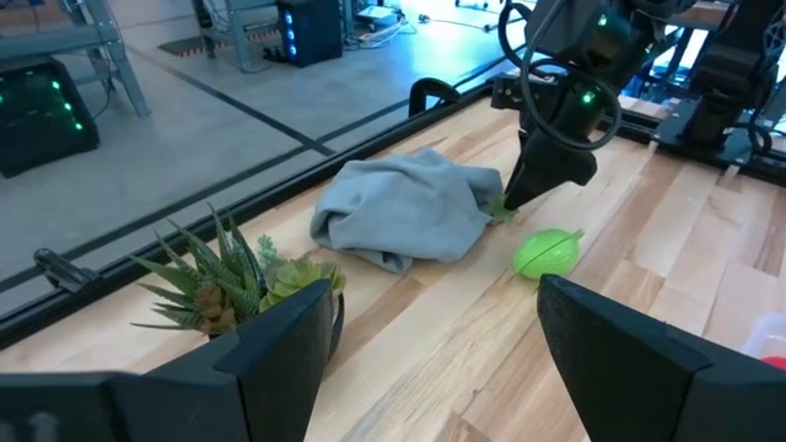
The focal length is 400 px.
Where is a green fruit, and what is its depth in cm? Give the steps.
Position in the image: (547, 255)
Edge pixels: (516, 254), (579, 254)
Size in pixels = 579 - 516 = 63 px
Physical size ≈ 5.9 cm
Distance = focal length × physical size / size in pixels = 400 × 5.9 / 63 = 37.5 cm
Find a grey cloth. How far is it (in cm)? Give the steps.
Position in the image: (402, 206)
Edge pixels: (330, 184), (481, 232)
Size in pixels = √((481 - 330)² + (232 - 184)²) = 158 px
Physical size ≈ 18.3 cm
Distance = focal length × physical size / size in pixels = 400 × 18.3 / 158 = 46.3 cm
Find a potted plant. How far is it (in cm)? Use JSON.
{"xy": [236, 283], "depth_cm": 27.9}
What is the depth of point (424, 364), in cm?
33.7
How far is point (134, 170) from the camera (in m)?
2.17
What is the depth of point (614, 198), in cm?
52.6
